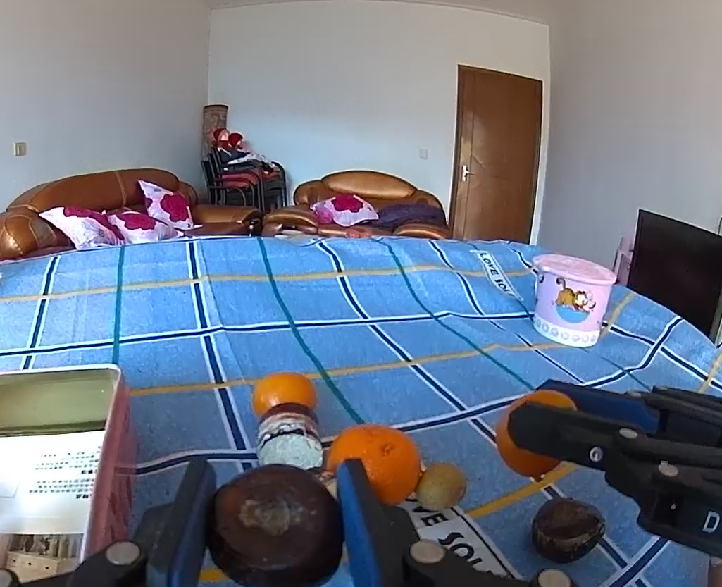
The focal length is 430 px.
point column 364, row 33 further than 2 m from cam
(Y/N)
Y
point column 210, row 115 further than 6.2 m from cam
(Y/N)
N
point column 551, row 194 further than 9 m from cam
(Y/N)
N
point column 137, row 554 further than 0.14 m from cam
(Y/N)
N
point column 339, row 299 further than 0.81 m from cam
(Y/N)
N
